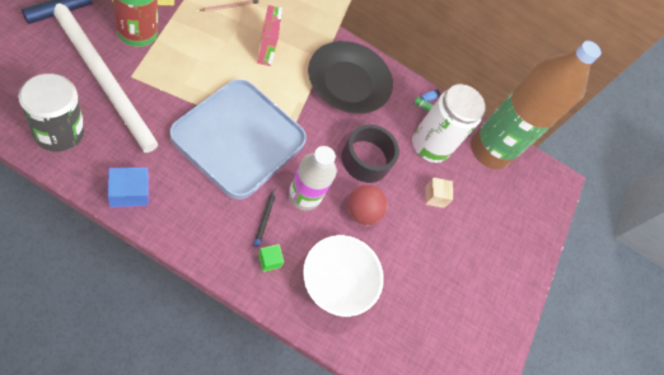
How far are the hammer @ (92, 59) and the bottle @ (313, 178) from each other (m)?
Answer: 0.426 metres
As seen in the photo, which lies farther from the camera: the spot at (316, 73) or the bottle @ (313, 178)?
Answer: the spot at (316, 73)
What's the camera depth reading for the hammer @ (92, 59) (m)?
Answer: 0.955 metres
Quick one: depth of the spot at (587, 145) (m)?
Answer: 2.006 metres
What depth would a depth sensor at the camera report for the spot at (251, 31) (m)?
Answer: 1.091 metres
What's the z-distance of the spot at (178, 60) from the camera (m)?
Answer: 1.024 metres
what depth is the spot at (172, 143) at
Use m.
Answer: 0.952 metres
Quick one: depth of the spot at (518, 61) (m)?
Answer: 1.449 metres
